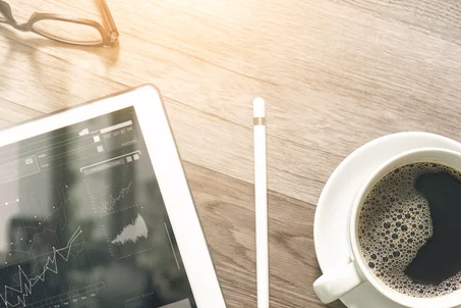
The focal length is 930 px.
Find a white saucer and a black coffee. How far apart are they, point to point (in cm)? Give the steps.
White saucer: pixel (340, 239), depth ≈ 66.6 cm
Black coffee: pixel (424, 229), depth ≈ 64.9 cm
Gap in the image plane ≈ 5.7 cm
Depth gap = 66.6 − 64.9 = 1.7 cm
Distance = √(gap in the image plane² + depth gap²) = √(5.7² + 1.7²) = 5.9 cm
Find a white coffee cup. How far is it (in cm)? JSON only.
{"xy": [452, 299], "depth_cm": 61.5}
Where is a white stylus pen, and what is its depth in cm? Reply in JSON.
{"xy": [261, 213], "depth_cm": 68.4}
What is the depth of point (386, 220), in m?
0.644
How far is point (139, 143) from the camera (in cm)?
66.8
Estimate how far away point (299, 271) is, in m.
0.688
